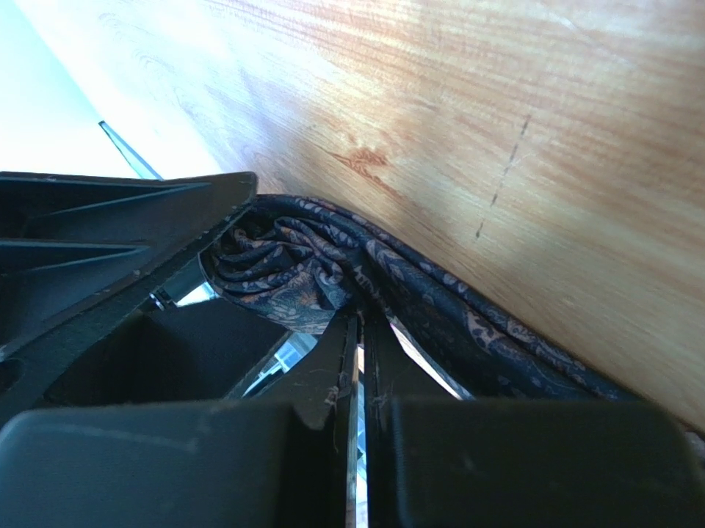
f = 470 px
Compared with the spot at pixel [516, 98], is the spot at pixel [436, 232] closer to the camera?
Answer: no
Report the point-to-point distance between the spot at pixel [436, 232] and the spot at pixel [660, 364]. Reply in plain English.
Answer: Roughly 0.047 metres in a straight line.
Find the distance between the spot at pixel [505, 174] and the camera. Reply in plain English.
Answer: It's about 0.071 metres away.
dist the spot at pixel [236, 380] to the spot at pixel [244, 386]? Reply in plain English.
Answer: Around 0.004 metres.
